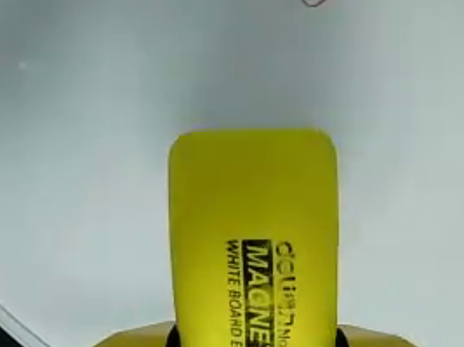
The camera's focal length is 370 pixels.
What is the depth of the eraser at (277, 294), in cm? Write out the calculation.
Real size ≈ 4.5 cm
Endpoints: (172, 294), (338, 294)
Size in the image = 338 − 172 = 166 px
Distance = focal length × real size ÷ size in the image = 370 × 4.5 ÷ 166 = 10.0 cm
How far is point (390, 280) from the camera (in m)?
0.230
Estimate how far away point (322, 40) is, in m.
0.237
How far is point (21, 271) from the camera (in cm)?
22.4
